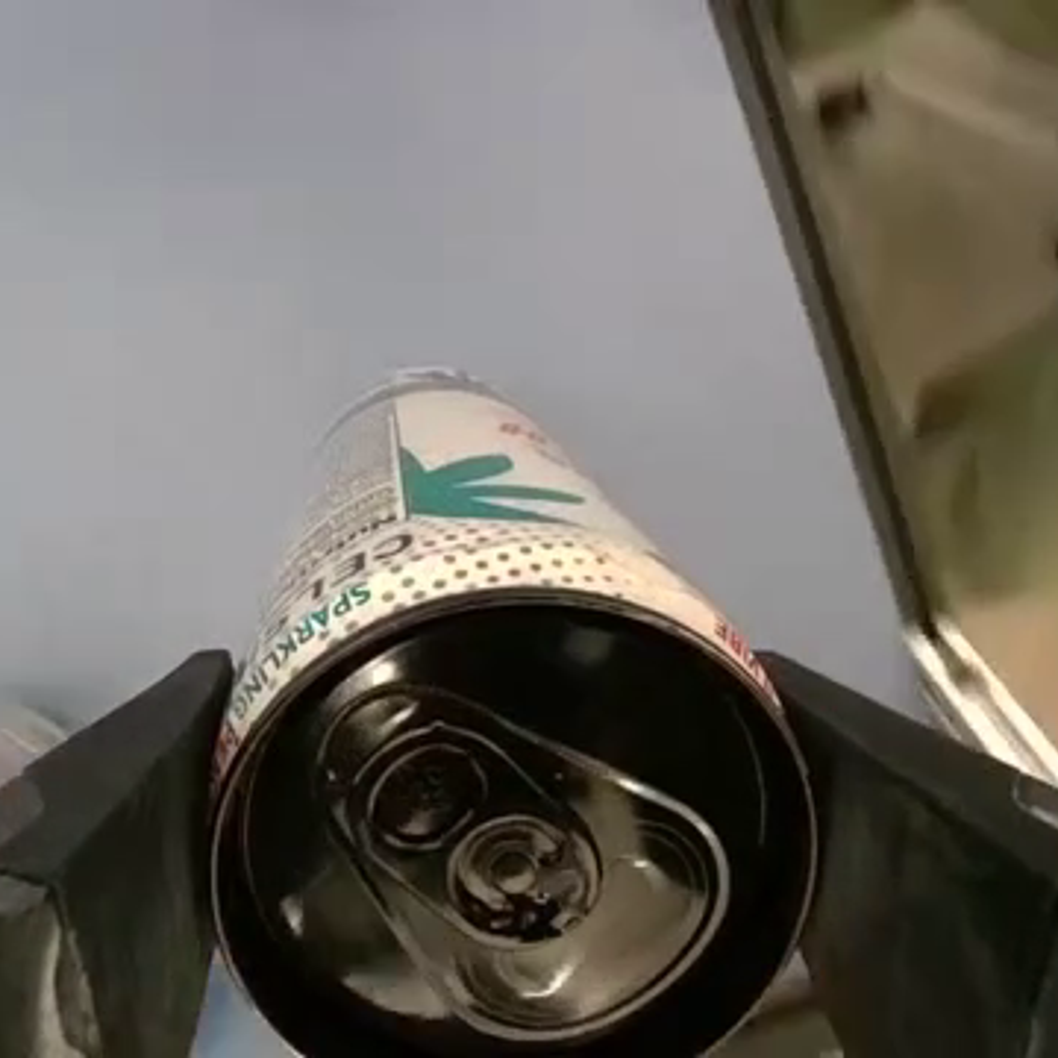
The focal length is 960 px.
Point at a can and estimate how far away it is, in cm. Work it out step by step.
Pixel: (509, 865)
Endpoints: (229, 711), (781, 716)
Size in the image = √((781 − 229)² + (716 − 711)²) = 552 px
Physical size ≈ 4.8 cm
Depth = focal length × physical size / size in the image = 960 × 4.8 / 552 = 8.3 cm
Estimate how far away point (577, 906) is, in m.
0.08
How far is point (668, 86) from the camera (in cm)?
33.3
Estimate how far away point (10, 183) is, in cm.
31.4
